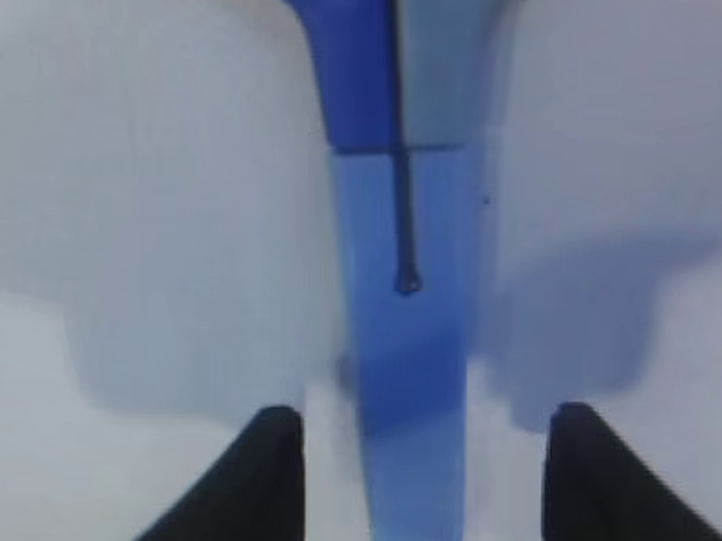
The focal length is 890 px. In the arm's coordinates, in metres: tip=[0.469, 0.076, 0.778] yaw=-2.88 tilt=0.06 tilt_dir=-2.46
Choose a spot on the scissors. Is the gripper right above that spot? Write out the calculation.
Scissors: at (400, 190)
Going straight down, the gripper lands at: (423, 436)
Offset right in the picture: about -0.004 m
Offset up in the picture: about 0.036 m
Picture right, in the arm's axes = (cos(yaw), sin(yaw)) = (cos(-2.88), sin(-2.88)) = (-0.966, -0.259)
Picture up, in the arm's axes = (-sin(yaw), cos(yaw)) = (0.259, -0.966)
Move = offset right * picture right + offset up * picture up = -0.004 * (-0.966, -0.259) + 0.036 * (0.259, -0.966) = (0.013, -0.034) m
New position = tip + move = (0.469, 0.076) + (0.013, -0.034) = (0.482, 0.042) m
Length of the move = sqrt(0.013^2 + (-0.034)^2) = 0.036 m
Lined up (within 0.02 m)? 0.036 >= 0.02, so no
